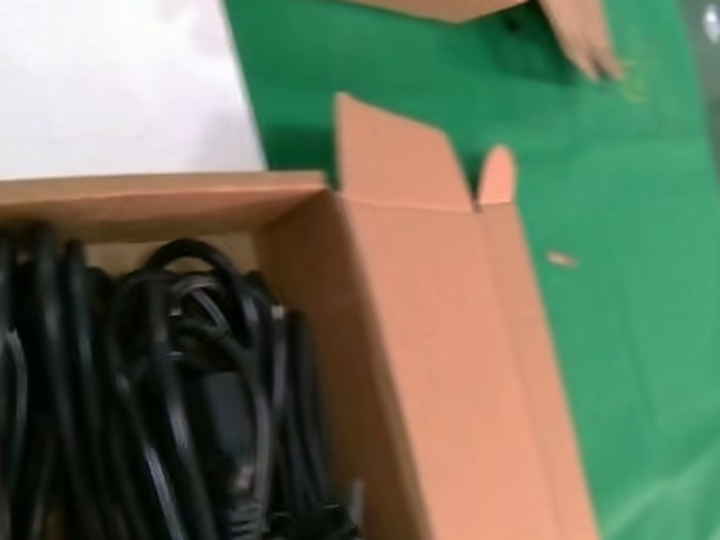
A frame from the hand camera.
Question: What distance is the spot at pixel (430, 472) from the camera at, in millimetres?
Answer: 253 mm

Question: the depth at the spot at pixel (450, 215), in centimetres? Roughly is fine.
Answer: 36 cm

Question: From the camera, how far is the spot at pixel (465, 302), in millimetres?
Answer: 348 mm

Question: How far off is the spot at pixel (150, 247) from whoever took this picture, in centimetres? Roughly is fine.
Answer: 25 cm

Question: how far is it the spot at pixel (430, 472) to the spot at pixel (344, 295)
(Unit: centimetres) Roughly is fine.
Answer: 8 cm

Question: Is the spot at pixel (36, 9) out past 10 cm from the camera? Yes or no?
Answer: Yes

